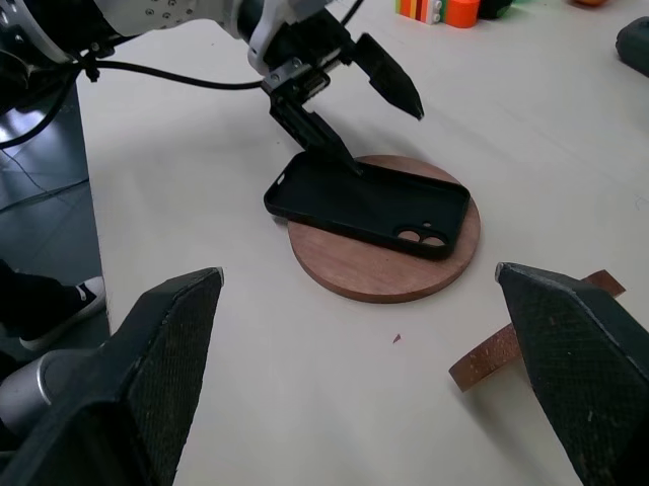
Tell me how far into the scene the surface at column 381, row 242 sits, measured from the camera.
A. 0.555 m
B. 0.276 m
B
How much distance separates the camera from the surface at column 454, row 79?
A. 0.221 m
B. 0.426 m
C. 0.115 m
B
what depth is the surface at column 622, row 208 at
A. 0.081 m
B. 0.580 m
C. 0.156 m
D. 0.301 m
D
What distance separates the surface at column 460, row 428 from the camera?
A. 0.452 m
B. 0.977 m
C. 0.209 m
D. 2.112 m
C
What's the range from the camera to the surface at column 91, row 289?
A. 2.347 m
B. 1.080 m
B
Guess how far the surface at column 151, row 294 is from the lens.
A. 0.053 m
B. 0.078 m
B
Could you check if the surface at column 378, row 163 is closer to the camera than 0.8 m?
A. No
B. Yes
B
